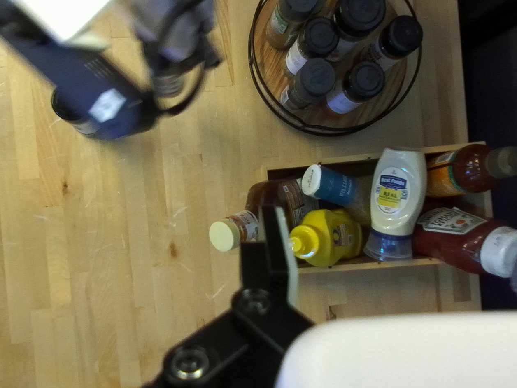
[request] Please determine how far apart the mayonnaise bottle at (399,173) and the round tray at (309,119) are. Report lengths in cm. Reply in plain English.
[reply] Measured point to point, the mayonnaise bottle at (399,173) and the round tray at (309,119) are 16 centimeters apart.
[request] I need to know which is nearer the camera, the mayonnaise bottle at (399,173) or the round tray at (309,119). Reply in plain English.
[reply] From the camera's viewpoint, the closer of the mayonnaise bottle at (399,173) and the round tray at (309,119) is the mayonnaise bottle.
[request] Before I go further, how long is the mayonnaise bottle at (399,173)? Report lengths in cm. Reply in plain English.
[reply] The length of the mayonnaise bottle at (399,173) is about 14 centimeters.
